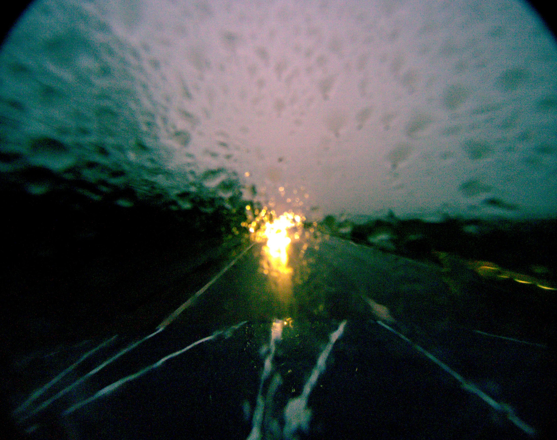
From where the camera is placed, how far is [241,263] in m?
7.78

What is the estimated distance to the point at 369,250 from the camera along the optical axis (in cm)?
1114

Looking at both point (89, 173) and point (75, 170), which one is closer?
point (75, 170)

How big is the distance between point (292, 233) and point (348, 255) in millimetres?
15189

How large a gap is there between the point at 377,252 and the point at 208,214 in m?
16.6

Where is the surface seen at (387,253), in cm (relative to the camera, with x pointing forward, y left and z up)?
(1059, -587, -167)

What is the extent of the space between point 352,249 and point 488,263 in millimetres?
7464

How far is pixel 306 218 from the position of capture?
8.93ft

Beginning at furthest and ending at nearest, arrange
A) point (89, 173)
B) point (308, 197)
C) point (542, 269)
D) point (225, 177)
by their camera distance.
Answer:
point (225, 177) > point (542, 269) > point (89, 173) > point (308, 197)

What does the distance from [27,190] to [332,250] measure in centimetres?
1361

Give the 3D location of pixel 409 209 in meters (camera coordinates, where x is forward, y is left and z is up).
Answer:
(2.24, -1.49, 0.15)

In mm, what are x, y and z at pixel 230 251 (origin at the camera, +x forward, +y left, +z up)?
(12113, 3060, -1823)

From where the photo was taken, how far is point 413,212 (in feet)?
7.13

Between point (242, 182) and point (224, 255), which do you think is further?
point (242, 182)

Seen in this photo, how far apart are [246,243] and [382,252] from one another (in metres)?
10.4

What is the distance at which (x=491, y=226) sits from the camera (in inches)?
1590

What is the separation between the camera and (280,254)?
31.1 ft

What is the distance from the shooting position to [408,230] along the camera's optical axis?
122 feet

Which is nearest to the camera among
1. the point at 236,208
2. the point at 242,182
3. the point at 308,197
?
the point at 308,197

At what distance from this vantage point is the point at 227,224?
2854 cm

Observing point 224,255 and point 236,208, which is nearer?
point 224,255

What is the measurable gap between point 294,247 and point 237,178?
1144 inches

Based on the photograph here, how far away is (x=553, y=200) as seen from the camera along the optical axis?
5.15 feet
